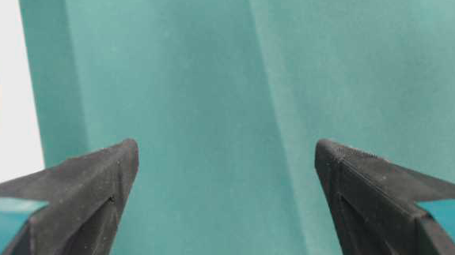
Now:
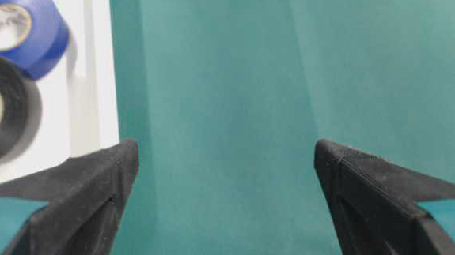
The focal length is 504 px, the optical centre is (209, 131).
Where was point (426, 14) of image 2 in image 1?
[411, 1]
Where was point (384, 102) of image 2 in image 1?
[362, 119]
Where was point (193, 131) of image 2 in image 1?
[142, 168]
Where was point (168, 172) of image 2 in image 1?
hidden
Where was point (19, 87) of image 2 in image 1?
out of view
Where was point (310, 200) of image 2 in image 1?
[280, 246]
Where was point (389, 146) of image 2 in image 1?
hidden
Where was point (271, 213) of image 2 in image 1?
out of view
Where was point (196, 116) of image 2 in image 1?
[144, 149]
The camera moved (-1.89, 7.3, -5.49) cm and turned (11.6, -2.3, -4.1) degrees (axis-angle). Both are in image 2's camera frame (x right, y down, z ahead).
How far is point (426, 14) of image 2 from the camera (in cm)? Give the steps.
Same point in image 1: (411, 1)
Lens distortion: small
With the camera's turn undone = (411, 1) rotated by (-11.6, 2.3, 4.1) degrees = (434, 120)
Parallax in y = 120 - 14 = 106 px
Pixels from centre = 120 - 131 = -11 px
Depth = (focal length * move down - pixels from centre * move ahead) / parallax = (504 * 7.3 - (-11) * (-5.49)) / 106 = (3679.2 - 60.39) / 106 = 3618.81 / 106 = 34.1 cm
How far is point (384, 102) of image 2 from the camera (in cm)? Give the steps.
Same point in image 1: (362, 119)
Lens distortion: small
With the camera's turn undone = (362, 119) rotated by (-11.6, 2.3, 4.1) degrees = (384, 235)
Parallax in y = 235 - 102 = 133 px
Pixels from centre = 235 - 131 = 104 px
Depth = (focal length * move down - pixels from centre * move ahead) / parallax = (504 * 7.3 - 104 * (-5.49)) / 133 = (3679.2 - (-570.96)) / 133 = 4250.16 / 133 = 32.0 cm
